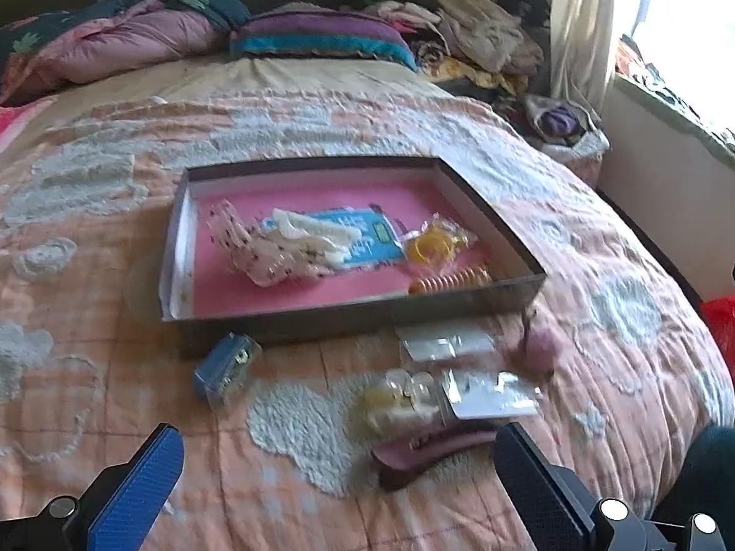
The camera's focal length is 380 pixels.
Please work out how wide the small blue box seen at (225,371) is. [inches] Leave out the unit.
0.9
Which has more distance from the camera: the earring card seen at (493,397) or the dark red hair clip seen at (430,453)?
earring card
So how far is the small blue box seen at (225,371) from the earring card seen at (493,397)? [inches] Leave out the unit.
6.9
Need the farther of the small blue box seen at (225,371) and the pink pom-pom seen at (542,345) from the camera.
pink pom-pom
Tell me the actual length of the small blue box seen at (225,371). [inches] Leave out the unit.
1.8
